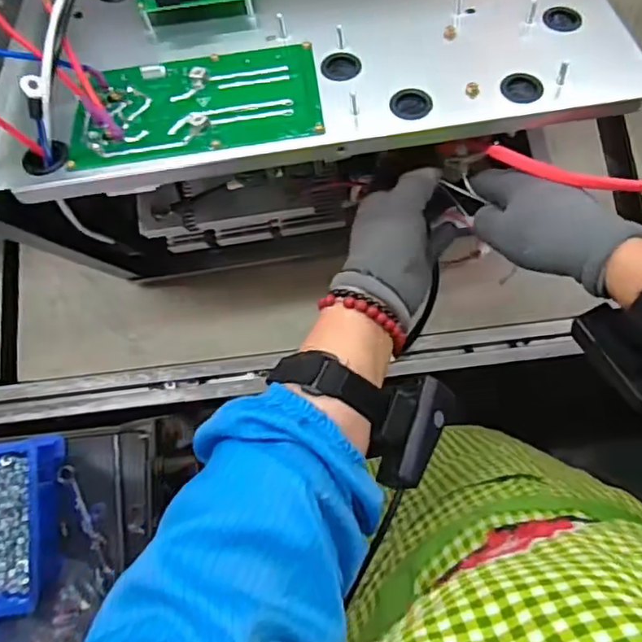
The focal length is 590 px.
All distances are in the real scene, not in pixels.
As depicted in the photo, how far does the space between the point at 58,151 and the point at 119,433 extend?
351mm

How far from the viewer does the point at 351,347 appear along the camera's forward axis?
1.250 ft

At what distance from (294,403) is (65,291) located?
0.44 metres

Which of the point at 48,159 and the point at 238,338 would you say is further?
the point at 238,338

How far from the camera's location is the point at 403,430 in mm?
379

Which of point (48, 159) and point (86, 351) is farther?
point (86, 351)

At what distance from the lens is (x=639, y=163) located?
2.179 ft

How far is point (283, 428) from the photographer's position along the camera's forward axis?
1.105 feet

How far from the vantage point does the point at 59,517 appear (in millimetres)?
668

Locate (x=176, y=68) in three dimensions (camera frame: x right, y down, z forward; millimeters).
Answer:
(-107, -192, 429)

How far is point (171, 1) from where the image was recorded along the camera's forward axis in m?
0.44

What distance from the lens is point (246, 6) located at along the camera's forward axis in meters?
0.44

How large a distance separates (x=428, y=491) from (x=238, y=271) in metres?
0.32

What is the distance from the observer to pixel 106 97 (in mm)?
421

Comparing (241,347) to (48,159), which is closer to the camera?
(48,159)

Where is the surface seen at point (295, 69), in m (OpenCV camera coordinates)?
(-0.018, -0.189, 0.415)

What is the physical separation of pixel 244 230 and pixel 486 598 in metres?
0.45

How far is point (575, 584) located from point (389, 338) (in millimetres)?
196

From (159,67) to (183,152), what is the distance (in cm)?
8.6

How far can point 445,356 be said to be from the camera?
2.223ft

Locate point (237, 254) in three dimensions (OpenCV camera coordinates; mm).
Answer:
(-93, -83, 683)
